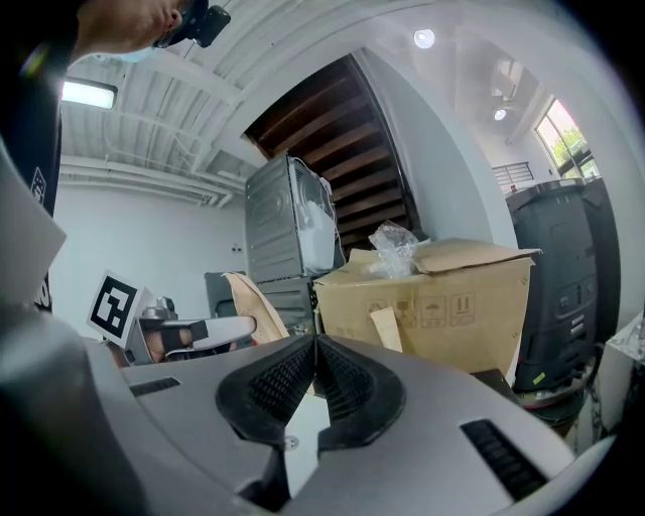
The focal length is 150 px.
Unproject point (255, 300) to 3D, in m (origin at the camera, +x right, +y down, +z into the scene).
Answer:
(-0.081, 0.054, 0.177)

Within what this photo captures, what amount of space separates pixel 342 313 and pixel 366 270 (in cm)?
14.0

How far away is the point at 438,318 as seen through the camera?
0.252 m

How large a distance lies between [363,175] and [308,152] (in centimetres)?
70.8

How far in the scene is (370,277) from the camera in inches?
15.89

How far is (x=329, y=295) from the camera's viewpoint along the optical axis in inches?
15.73

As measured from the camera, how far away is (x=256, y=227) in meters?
0.988

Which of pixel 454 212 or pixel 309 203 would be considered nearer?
pixel 454 212

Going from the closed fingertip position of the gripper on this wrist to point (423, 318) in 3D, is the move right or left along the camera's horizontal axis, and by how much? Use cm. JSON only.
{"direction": "right", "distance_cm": 22.0}

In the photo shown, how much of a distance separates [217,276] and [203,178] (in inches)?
53.18

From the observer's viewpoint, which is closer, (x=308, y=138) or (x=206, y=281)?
(x=308, y=138)

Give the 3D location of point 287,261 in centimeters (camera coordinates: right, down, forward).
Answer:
(-18.8, 2.2, 84.4)

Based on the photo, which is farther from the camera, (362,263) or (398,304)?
(362,263)

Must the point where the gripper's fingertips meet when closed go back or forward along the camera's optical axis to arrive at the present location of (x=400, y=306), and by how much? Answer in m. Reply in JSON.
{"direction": "forward", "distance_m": 0.188}

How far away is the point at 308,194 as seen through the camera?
97.5cm

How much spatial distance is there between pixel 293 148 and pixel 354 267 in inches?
59.03

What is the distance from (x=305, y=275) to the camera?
2.640 feet

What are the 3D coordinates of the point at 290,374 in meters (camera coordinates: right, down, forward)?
(-0.018, 0.069, 0.076)

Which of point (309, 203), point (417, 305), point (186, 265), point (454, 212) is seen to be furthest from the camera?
point (186, 265)

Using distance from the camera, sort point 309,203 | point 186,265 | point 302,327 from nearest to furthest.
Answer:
1. point 302,327
2. point 309,203
3. point 186,265

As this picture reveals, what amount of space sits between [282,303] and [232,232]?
6.794ft

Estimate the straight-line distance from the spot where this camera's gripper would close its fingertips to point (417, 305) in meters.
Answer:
0.268

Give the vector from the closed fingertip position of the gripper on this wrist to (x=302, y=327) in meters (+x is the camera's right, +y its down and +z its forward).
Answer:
(-0.044, 0.141, 0.296)

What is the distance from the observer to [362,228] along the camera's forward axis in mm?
2305

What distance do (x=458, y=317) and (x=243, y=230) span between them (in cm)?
290.0

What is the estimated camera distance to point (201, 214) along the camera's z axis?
6.390 feet

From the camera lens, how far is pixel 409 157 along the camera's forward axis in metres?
1.254
